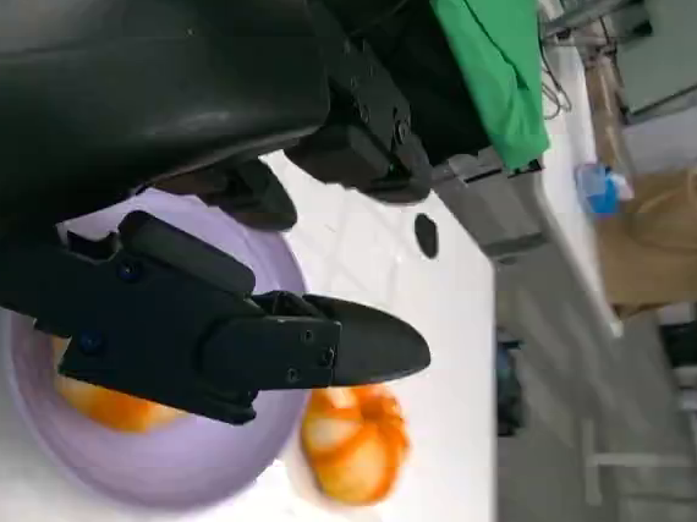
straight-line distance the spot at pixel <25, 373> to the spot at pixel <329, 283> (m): 0.25
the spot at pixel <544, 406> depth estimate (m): 2.31
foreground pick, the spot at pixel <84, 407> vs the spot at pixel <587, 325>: spot at pixel <84, 407>
